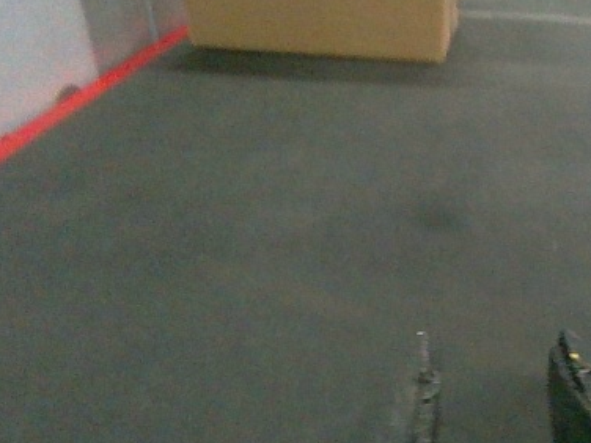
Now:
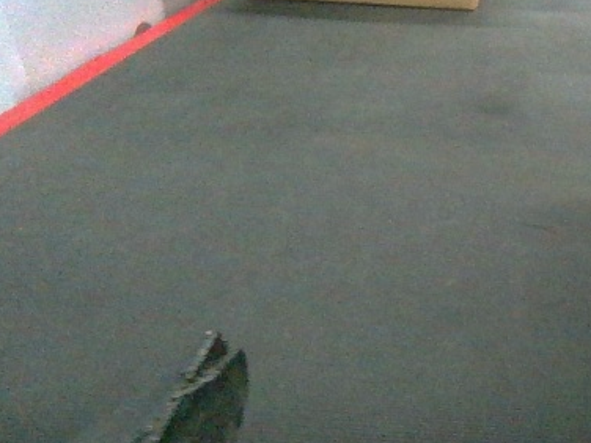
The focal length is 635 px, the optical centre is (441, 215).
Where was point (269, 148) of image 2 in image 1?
[156, 285]
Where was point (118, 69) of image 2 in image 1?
[18, 157]
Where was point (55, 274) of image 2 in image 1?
out of view
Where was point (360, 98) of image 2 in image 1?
[282, 201]
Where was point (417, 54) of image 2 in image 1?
[363, 131]
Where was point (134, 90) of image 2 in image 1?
[26, 189]
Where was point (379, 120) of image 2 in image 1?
[296, 237]
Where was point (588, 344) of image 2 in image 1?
out of view
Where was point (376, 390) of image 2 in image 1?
out of view
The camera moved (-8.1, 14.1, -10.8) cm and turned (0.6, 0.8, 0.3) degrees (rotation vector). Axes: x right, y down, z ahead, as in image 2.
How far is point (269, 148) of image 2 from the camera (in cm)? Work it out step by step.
Match in image 1: (156, 285)
Lens distortion: small
With the camera's turn undone = (156, 285) rotated by (-0.6, -0.8, -0.3) degrees = (145, 294)
Parallax in y = 294 - 148 = 146 px
Pixels from centre = 294 - 215 = 79 px
Depth = (focal length × move down - pixels from centre × move ahead) / parallax = (635 × 14.1 - 79 × (-10.8)) / 146 = (8953.5 - (-853.2)) / 146 = 9806.7 / 146 = 67.2 cm
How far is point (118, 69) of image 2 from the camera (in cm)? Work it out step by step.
Match in image 1: (18, 157)
Lens distortion: small
With the camera's turn undone = (18, 157) rotated by (-0.6, -0.8, -0.3) degrees = (5, 165)
Parallax in x = 5 - 118 = -113 px
Pixels from centre = 5 - 441 = -436 px
Depth = (focal length × move right - pixels from centre × move ahead) / parallax = (635 × (-8.1) - (-436) × (-10.8)) / (-113) = (-5143.5 - 4708.8) / (-113) = -9852.3 / (-113) = 87.2 cm
